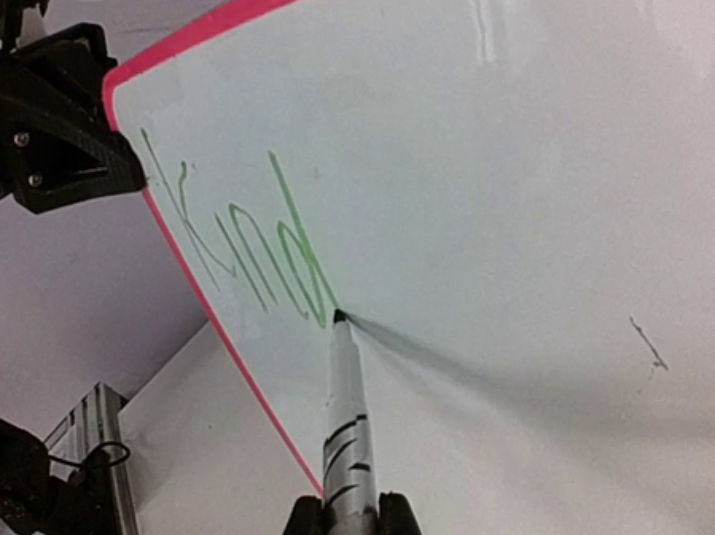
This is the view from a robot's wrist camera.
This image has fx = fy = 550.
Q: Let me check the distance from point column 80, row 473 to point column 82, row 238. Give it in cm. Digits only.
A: 27.3
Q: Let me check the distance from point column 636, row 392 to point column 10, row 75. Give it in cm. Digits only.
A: 24.1
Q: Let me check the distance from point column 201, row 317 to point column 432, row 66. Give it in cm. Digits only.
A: 63.6
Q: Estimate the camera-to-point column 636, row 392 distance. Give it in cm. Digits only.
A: 8.9
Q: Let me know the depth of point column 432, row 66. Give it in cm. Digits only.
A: 8.2
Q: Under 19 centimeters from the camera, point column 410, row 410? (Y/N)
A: Y
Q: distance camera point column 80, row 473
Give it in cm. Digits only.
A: 55.2
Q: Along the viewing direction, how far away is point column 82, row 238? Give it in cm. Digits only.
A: 56.4
